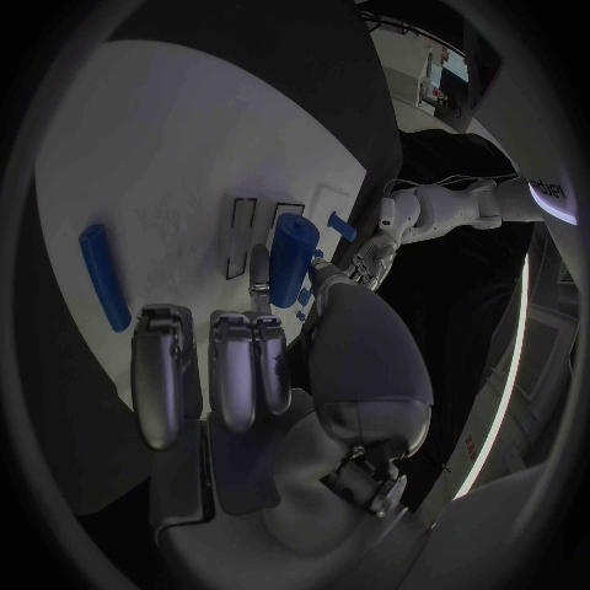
Find the depth of the spot at pixel (301, 198). (Unit: cm)
=> I'd estimate 16.6cm.
Quick one: depth of the spot at pixel (365, 178) in cm?
=> Around 28.1cm.
Distance of the spot at pixel (304, 140) from the lens in cm?
=> I'd say 12.6cm.
